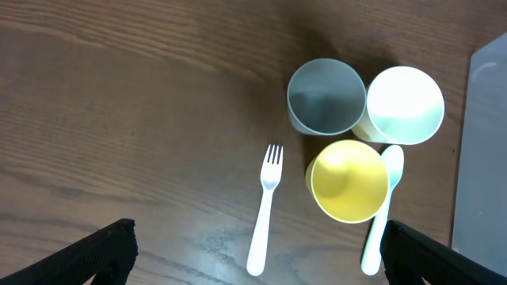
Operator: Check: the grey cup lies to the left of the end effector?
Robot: no
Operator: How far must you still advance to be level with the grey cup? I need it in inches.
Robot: 9 in
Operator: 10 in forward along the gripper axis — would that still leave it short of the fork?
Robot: no
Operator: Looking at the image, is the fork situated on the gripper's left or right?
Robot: right
